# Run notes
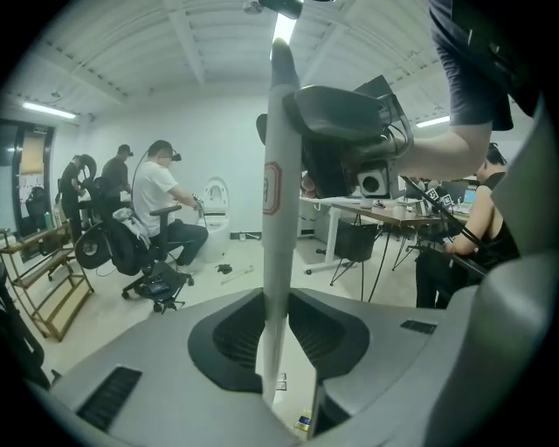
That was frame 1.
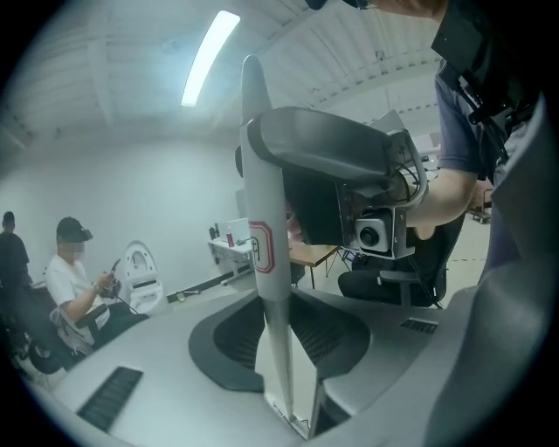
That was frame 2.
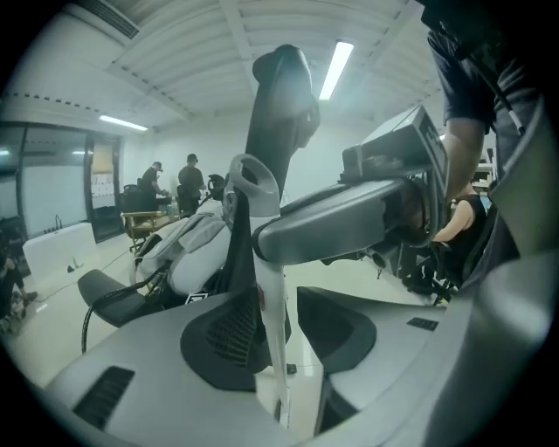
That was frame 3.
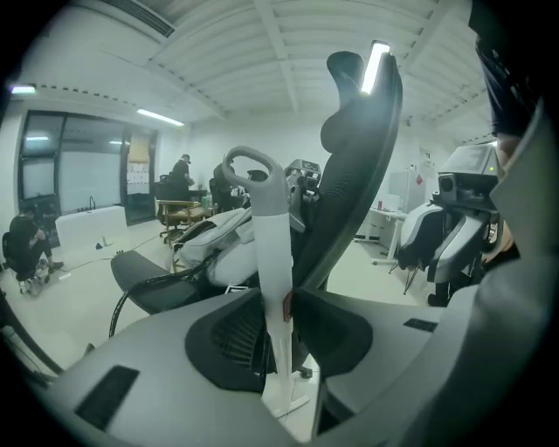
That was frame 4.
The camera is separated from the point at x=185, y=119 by 266 cm.
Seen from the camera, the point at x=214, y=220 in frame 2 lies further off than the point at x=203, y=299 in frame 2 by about 48 cm.
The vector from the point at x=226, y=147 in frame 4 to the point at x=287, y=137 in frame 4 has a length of 152 cm.
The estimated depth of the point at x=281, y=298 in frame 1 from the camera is 10 cm.
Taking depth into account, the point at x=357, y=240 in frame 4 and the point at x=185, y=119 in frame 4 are 524 cm apart.
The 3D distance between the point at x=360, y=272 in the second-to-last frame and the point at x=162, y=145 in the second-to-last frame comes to 500 cm.
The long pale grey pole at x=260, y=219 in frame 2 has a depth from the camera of 6 cm.
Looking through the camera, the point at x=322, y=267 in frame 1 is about 138 cm away.
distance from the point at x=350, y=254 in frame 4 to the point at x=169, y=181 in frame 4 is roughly 310 cm
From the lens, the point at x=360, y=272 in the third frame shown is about 139 cm away.
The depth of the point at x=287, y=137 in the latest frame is 255 cm.
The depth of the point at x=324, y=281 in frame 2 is 164 cm.
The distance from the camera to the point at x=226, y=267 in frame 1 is 133 cm.
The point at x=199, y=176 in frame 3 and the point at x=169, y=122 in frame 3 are 225 cm apart.
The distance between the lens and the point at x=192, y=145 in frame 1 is 169 cm.
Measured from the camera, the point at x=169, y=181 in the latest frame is 168 cm away.
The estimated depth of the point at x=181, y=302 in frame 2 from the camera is 146 cm.
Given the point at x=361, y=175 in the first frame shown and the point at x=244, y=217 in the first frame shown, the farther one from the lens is the point at x=244, y=217 in the first frame shown.
